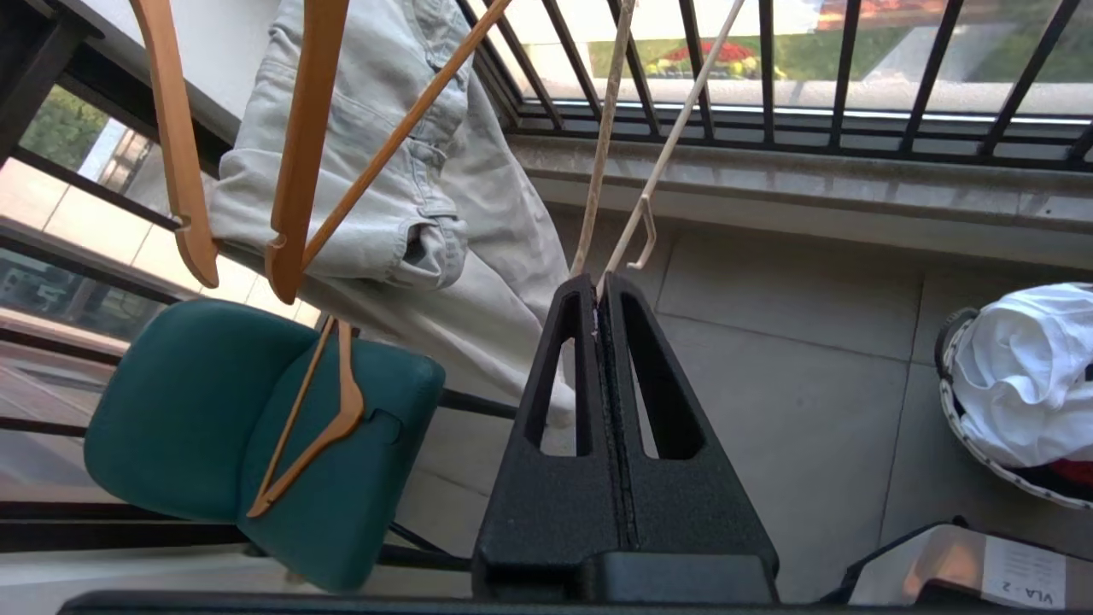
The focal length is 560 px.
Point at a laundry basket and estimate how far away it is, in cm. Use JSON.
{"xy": [1022, 477], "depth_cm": 84.8}
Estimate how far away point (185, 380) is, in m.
0.991
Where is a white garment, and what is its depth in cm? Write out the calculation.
Position in the image: (1022, 389)
Edges: (1022, 290), (1022, 466)
Size in the image = 466 - 290 = 176 px
Physical size ≈ 26.7 cm
Depth = focal length * physical size / size in the image = 560 * 26.7 / 176 = 85.0 cm
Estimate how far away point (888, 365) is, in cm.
123.1
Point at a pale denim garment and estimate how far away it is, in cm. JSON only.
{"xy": [438, 267], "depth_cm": 55.7}
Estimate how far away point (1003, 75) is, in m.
0.886
